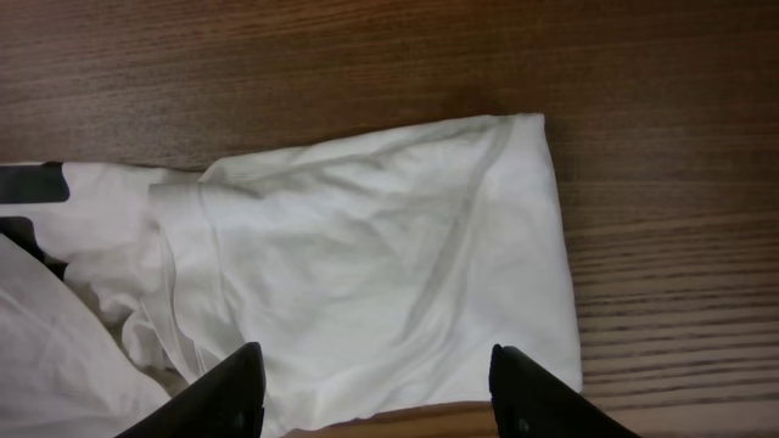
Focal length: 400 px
(1) Sighting down the gripper, is the cloth located at (360, 251) within 0.01 m of that line?
Solution: No
(2) from the fingertips, is the white fabric located at (77, 393) under 0.1 m away
Solution: No
(3) Report the depth value at the cloth located at (360, 251). Give it in m. Use a full sentence.
Solution: From the viewpoint of this photo, the cloth located at (360, 251) is 0.205 m away.
